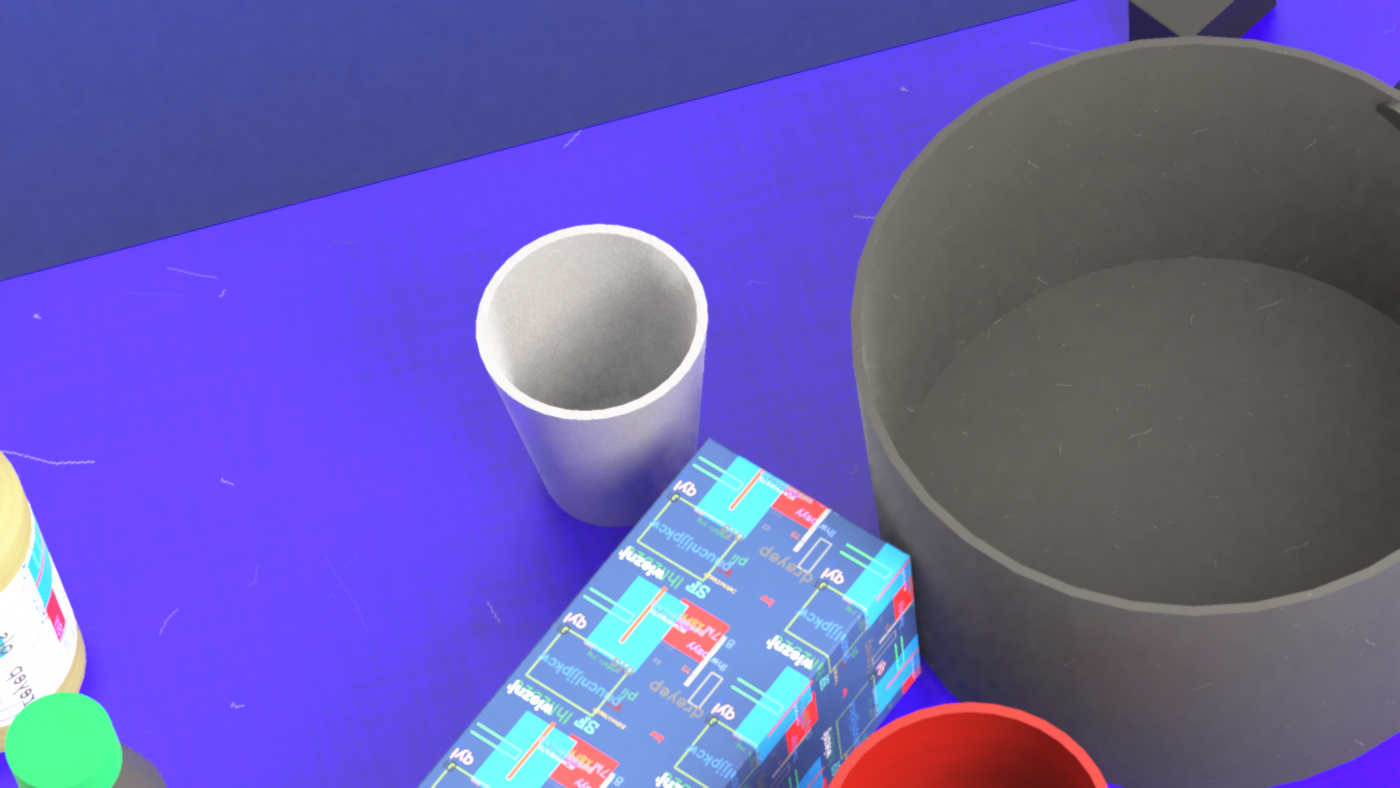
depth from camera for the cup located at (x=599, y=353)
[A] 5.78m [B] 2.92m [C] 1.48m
[C]
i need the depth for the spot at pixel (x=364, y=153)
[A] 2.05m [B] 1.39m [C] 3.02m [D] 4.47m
[A]
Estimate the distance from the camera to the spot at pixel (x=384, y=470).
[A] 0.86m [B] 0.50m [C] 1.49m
[C]
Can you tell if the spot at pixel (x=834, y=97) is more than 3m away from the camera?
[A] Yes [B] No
[B]
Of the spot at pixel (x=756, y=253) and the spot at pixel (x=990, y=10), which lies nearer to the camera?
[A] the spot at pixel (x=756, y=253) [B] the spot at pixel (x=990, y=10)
[A]
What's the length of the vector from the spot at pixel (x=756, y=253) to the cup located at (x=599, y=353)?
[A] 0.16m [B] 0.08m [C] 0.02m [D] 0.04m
[B]
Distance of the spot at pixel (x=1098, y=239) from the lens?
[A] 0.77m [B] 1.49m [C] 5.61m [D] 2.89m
[B]
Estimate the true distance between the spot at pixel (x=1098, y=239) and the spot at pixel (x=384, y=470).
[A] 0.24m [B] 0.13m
[A]
